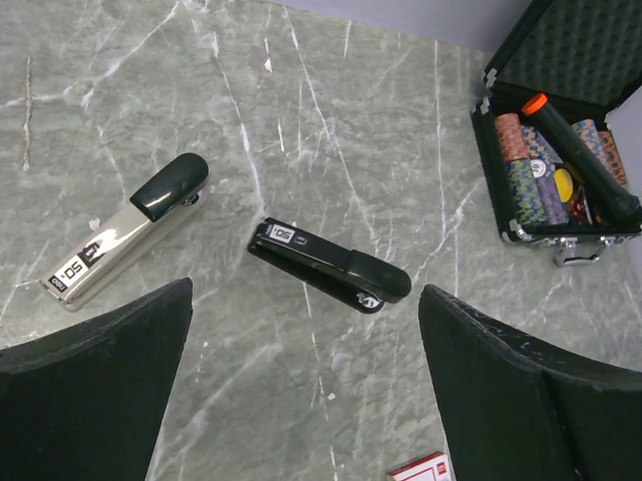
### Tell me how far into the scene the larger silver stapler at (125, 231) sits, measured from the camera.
28.7 centimetres

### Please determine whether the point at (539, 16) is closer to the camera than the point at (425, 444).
No

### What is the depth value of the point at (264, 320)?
36.1 centimetres

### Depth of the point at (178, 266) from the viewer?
34.1 centimetres

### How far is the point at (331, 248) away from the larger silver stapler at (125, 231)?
16.7 centimetres

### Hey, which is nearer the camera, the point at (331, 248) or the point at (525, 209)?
The point at (331, 248)

